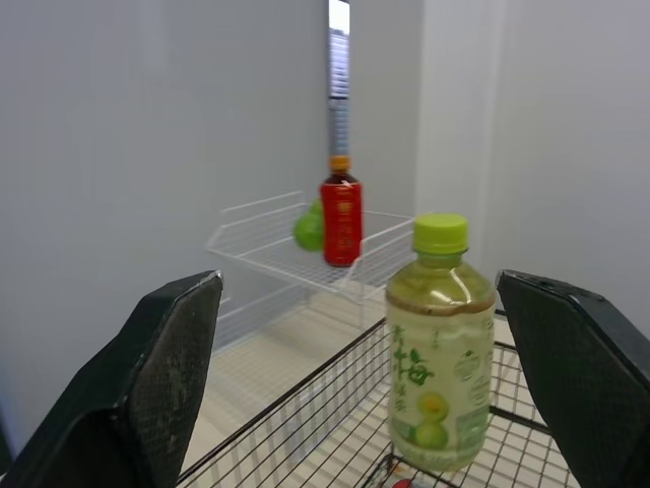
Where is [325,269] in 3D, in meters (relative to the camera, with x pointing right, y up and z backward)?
(0.000, -0.040, -0.638)

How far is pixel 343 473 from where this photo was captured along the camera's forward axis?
1.392 feet

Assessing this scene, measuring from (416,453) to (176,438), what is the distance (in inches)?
8.58

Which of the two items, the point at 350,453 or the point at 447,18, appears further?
the point at 447,18

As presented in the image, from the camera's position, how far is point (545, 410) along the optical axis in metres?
0.081

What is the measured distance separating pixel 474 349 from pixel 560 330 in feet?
0.530

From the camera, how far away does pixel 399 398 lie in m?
0.252

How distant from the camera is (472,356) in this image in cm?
22.8

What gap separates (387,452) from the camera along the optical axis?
17.30 inches

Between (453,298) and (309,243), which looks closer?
(453,298)

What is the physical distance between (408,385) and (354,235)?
0.344m

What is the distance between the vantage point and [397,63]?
909 millimetres

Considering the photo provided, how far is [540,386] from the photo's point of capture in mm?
83

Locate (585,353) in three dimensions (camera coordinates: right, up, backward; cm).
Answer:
(4.6, -1.9, -6.9)

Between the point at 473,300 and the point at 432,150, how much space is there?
80.0cm

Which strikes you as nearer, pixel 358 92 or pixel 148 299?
pixel 148 299

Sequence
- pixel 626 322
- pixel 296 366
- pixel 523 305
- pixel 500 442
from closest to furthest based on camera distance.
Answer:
pixel 626 322, pixel 523 305, pixel 500 442, pixel 296 366

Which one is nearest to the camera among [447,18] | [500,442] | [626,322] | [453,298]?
[626,322]

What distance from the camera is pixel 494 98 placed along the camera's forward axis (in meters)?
1.060

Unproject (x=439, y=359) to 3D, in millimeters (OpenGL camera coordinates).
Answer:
(65, -66, -229)

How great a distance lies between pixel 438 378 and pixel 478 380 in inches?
0.98

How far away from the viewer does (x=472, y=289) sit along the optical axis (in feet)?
0.750

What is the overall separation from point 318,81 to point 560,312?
97.8 cm
